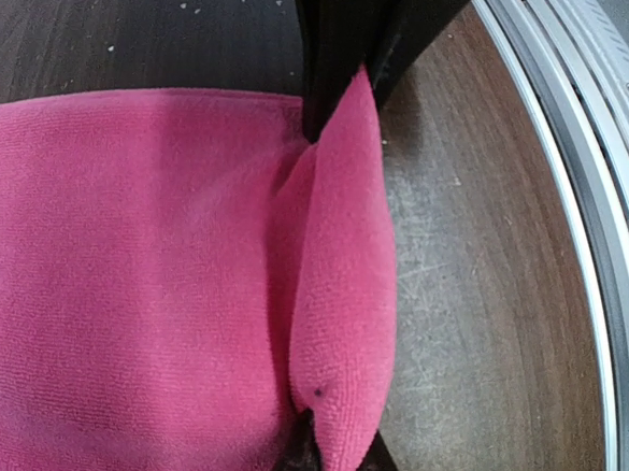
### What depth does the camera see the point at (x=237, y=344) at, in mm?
99 millimeters

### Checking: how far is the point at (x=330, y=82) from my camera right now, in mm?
94 millimeters

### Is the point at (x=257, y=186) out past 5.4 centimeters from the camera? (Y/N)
Y

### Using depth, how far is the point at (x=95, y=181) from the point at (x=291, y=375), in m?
0.093 meters

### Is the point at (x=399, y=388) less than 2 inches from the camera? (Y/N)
N

